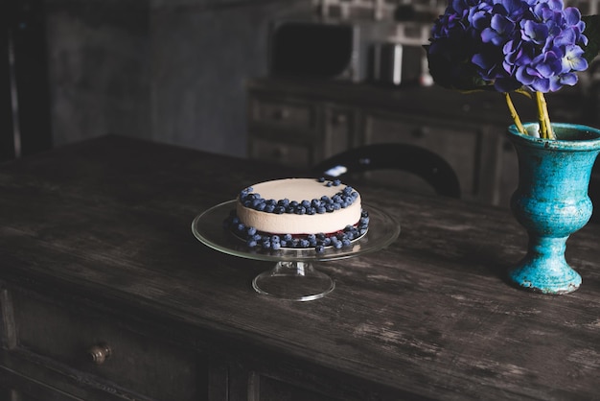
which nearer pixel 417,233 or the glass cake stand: The glass cake stand
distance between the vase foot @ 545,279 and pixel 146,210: 81 cm
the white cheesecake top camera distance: 201 cm
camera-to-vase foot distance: 205 cm
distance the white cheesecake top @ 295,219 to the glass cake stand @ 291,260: 9 cm
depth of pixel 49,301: 213 cm
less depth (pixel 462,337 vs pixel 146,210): Pixel 462,337
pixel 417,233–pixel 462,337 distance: 46 cm
